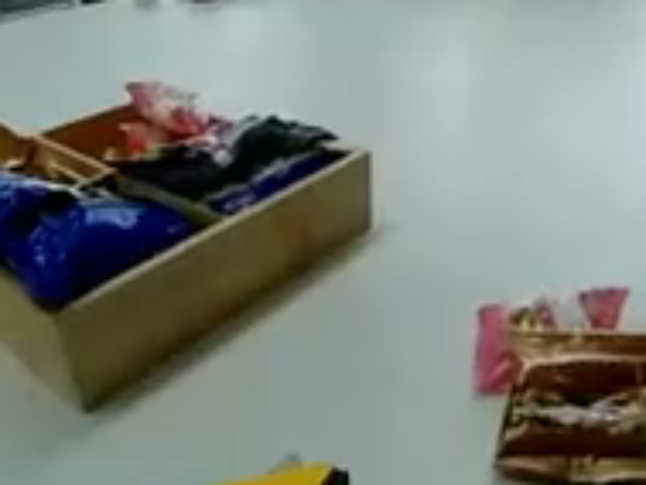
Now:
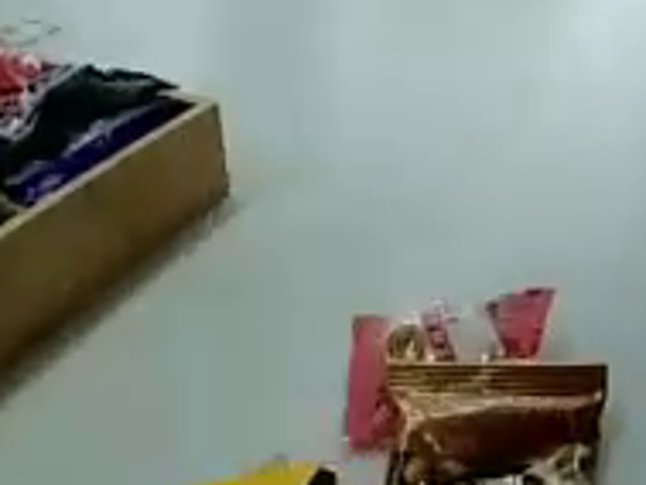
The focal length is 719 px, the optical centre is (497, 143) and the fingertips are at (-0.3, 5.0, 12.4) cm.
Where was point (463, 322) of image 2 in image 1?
[562, 305]
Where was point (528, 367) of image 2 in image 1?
[608, 335]
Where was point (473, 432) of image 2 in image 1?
[569, 374]
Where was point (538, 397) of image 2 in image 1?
[615, 354]
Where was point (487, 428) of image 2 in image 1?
[579, 372]
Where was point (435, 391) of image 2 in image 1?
[543, 347]
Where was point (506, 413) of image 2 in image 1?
[593, 363]
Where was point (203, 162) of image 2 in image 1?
[357, 197]
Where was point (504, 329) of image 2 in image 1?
[591, 312]
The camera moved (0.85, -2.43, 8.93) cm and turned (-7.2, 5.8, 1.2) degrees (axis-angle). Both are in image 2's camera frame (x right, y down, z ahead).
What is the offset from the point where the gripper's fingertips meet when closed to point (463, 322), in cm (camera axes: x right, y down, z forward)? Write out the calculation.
Match in image 1: (562, 305)
Lens distortion: small
Without the rotation = (562, 305) rotated by (7.2, -5.8, -1.2) degrees = (491, 211)
Disparity in y = 211 − 322 = -111 px
Pixels from centre = 211 − 143 = 68 px
Depth = (focal length × move down − pixels from centre × move ahead) ÷ disparity = (719 × (-2.43) − 68 × 8.93) ÷ (-111) = (-1747.17 − 607.24) ÷ (-111) = -2354.41 ÷ (-111) = 21.2 cm
Right of the camera = (x − centre x) × depth ÷ focal length = (463 − 497) × 21.2 ÷ 719 = -1.0 cm
Down from the camera = (y − centre y) × depth ÷ focal length = (322 − 143) × 21.2 ÷ 719 = 5.3 cm
From the fingertips = (right, down, depth) − fingertips = (-1.0, 5.3, 21.2) − (-0.3, 5.0, 12.4) = (-0.7, 0.3, 8.8) cm
Between the fingers? no
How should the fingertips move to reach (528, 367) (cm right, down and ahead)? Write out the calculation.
Match in image 1: (608, 335)
Lens distortion: small
Without the rotation = (608, 335) rotated by (7.2, -5.8, -1.2) degrees = (535, 238)
Disparity in y = 238 − 367 = -129 px
Pixels from centre = 238 − 143 = 95 px
Depth = (focal length × move down − pixels from centre × move ahead) ÷ disparity = (719 × (-2.43) − 95 × 8.93) ÷ (-129) = (-1747.17 − 848.35) ÷ (-129) = -2595.52 ÷ (-129) = 20.1 cm
Right of the camera ≈ 0.9 cm
Down from the camera ≈ 6.5 cm
From the fingertips = (right, down, depth) − fingertips = (0.9, 6.5, 20.1) − (-0.3, 5.0, 12.4) = (1.2, 1.5, 7.7) cm
Between the fingers? no
